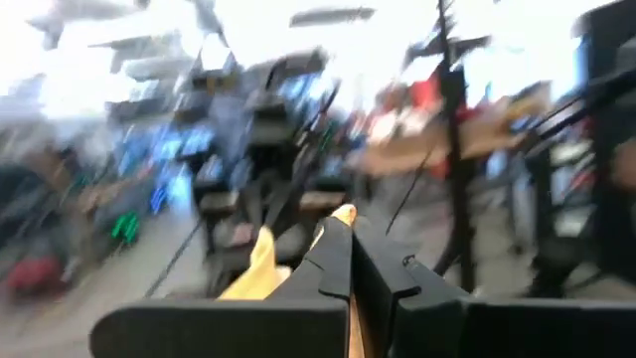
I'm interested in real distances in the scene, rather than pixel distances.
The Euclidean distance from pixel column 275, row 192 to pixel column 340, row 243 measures 1ft.
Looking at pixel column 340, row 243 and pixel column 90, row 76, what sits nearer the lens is pixel column 340, row 243.
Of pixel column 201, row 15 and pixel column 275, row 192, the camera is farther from pixel column 201, row 15.
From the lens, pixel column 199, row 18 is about 12ft away.
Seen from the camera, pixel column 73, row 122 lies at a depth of 12ft.
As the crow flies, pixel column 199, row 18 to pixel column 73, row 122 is 6ft.
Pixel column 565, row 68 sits 9ft from the camera.
